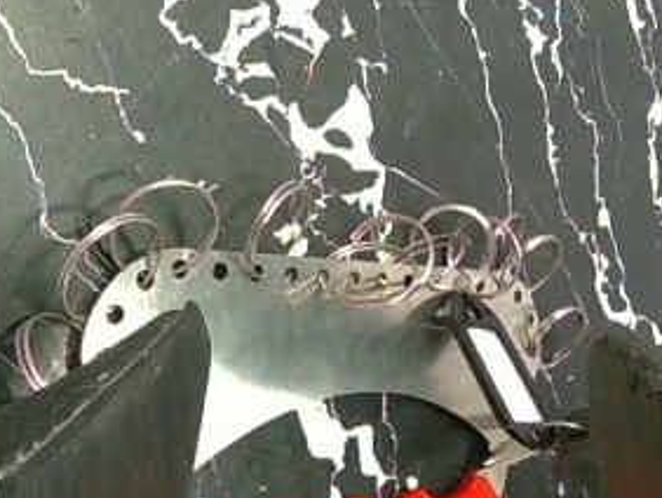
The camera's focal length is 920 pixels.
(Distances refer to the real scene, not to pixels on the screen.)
what is distance between the point at (322, 377) and the point at (132, 278)
Around 57 millimeters
The point at (132, 278) — depth?
Around 191 millimeters
Give the 3D distance separating the point at (465, 330) and the point at (17, 339).
Around 120 millimeters
So how far away from us is the point at (465, 330) in this picture?
Around 250 millimeters
Which has the larger depth value, the point at (123, 50) or the point at (543, 482)?
The point at (543, 482)
how far apart the point at (10, 151) and the point at (543, 482)
Around 194 millimeters
How far off is the point at (17, 339) from whoever took this picture?
Around 176 millimeters
Depth difference? the point at (322, 377) vs. the point at (10, 151).
Around 51 millimeters
